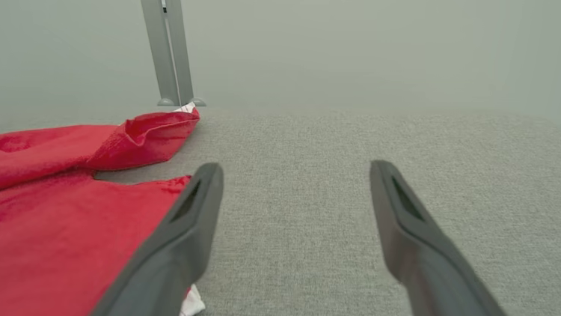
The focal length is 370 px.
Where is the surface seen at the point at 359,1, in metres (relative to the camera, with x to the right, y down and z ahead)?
(0.154, -0.305, 0.709)

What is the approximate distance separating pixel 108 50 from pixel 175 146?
0.53 metres

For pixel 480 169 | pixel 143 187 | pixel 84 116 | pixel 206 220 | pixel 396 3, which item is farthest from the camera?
pixel 396 3

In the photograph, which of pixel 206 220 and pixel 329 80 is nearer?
pixel 206 220

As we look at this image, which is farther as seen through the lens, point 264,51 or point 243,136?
point 264,51

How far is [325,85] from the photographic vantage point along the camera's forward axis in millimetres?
801

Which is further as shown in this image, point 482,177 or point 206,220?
point 482,177

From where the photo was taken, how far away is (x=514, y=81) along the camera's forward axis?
2.611 ft

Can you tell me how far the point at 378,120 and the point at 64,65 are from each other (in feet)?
2.27

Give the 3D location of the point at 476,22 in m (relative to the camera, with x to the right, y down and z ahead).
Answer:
(0.396, -0.273, 0.728)

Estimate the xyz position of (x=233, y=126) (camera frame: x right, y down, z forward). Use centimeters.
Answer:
(-5.2, -3.6, 41.2)

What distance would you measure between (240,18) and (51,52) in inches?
16.09

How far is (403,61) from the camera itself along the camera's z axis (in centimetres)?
77.3

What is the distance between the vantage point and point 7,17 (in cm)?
72.5

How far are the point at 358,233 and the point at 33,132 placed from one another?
0.29 m

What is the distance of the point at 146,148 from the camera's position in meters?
0.32

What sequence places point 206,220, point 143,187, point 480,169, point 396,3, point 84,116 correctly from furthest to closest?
1. point 396,3
2. point 84,116
3. point 480,169
4. point 143,187
5. point 206,220

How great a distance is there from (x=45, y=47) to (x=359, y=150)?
2.384 feet

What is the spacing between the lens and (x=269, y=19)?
72.6cm

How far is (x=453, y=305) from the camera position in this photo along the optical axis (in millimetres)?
67

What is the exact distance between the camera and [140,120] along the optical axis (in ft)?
1.10

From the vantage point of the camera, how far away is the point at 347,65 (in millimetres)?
776

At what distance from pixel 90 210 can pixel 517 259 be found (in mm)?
303
